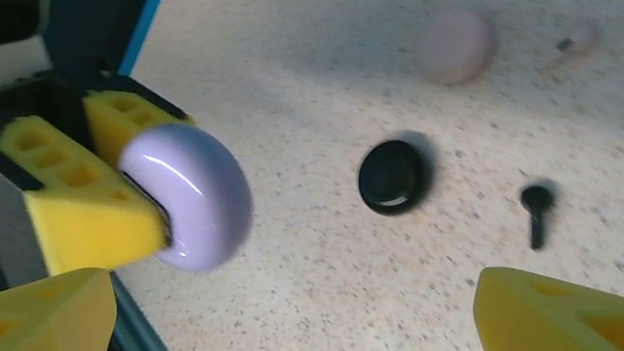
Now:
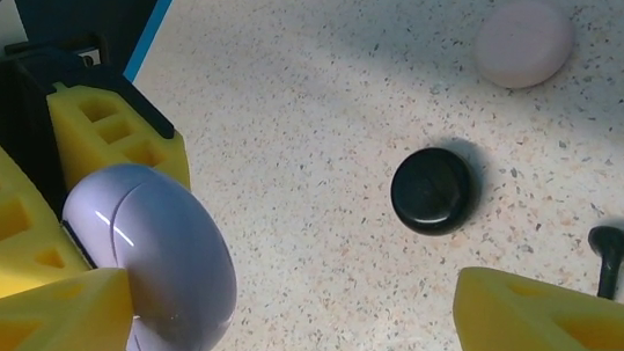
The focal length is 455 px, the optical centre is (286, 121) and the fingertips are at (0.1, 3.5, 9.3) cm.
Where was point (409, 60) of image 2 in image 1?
[363, 70]
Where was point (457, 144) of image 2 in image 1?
[410, 135]
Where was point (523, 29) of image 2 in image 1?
[452, 33]
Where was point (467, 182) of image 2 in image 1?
[419, 166]
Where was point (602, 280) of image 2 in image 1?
[533, 231]
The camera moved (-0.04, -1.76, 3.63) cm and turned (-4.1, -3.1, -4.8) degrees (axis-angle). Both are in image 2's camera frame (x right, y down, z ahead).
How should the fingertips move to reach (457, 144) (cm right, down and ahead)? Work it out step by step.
Match in image 1: (410, 135)
Lens distortion: small
Corrected for the turn = (410, 135) rotated by (4.1, 3.1, 4.8) degrees = (437, 114)
Parallax in y = 114 - 144 = -30 px
Pixels from centre = 114 - 121 = -7 px
Depth = (focal length · move down - pixels from centre · move ahead) / parallax = (455 · (-1.76) - (-7) · 3.63) / (-30) = (-800.8 - (-25.41)) / (-30) = -775.39 / (-30) = 25.8 cm
Right of the camera = (x - centre x) · depth / focal length = (457 - 286) · 25.8 / 455 = 9.7 cm
Down from the camera = (y - centre y) · depth / focal length = (144 - 121) · 25.8 / 455 = 1.3 cm
Offset = (right, down, depth) - fingertips = (9.7, 1.3, 25.8) - (0.1, 3.5, 9.3) = (9.6, -2.2, 16.5) cm
Would closing now pinch that exact spot? no
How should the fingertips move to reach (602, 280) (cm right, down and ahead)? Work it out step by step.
Match in image 1: (533, 231)
Lens distortion: small
Corrected for the turn = (533, 231) rotated by (4.1, 3.1, 4.8) degrees = (552, 221)
Parallax in y = 221 - 280 = -59 px
Pixels from centre = 221 - 121 = 100 px
Depth = (focal length · move down - pixels from centre · move ahead) / parallax = (455 · (-1.76) - 100 · 3.63) / (-59) = (-800.8 - 363) / (-59) = -1163.8 / (-59) = 19.7 cm
Right of the camera ≈ 13.9 cm
Down from the camera ≈ 7.0 cm
Offset = (right, down, depth) - fingertips = (13.9, 7.0, 19.7) - (0.1, 3.5, 9.3) = (13.8, 3.5, 10.4) cm
Would closing now pinch that exact spot? no
